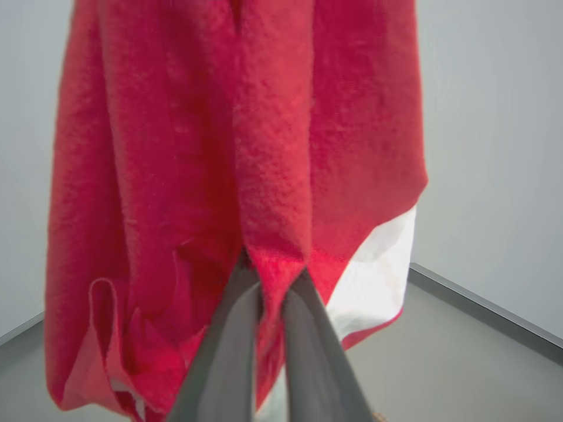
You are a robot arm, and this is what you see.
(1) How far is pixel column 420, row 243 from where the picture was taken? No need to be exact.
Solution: 24 in
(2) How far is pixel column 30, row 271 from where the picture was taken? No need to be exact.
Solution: 17 in
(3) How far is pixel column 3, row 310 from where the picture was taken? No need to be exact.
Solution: 16 in
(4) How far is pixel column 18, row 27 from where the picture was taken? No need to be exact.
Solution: 12 in
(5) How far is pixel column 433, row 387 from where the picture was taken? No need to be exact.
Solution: 21 in
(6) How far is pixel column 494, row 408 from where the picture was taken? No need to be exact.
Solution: 20 in
